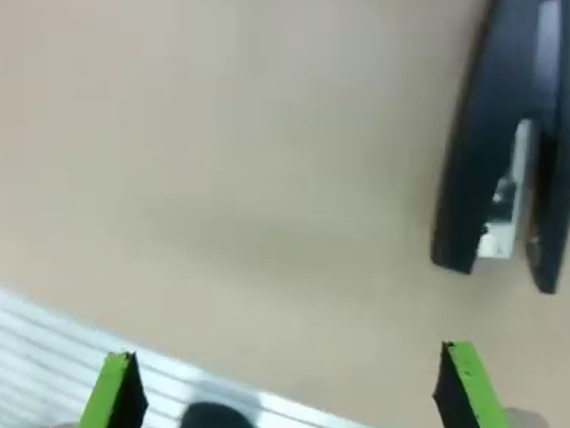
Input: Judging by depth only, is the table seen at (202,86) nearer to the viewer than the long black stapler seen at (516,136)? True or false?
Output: False
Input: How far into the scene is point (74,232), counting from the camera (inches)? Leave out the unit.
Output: 10.1
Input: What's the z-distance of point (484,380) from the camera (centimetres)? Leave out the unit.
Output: 11.5
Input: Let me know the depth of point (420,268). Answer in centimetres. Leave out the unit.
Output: 23.2
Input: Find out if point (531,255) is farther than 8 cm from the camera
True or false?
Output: True
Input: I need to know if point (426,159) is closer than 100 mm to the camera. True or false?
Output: False
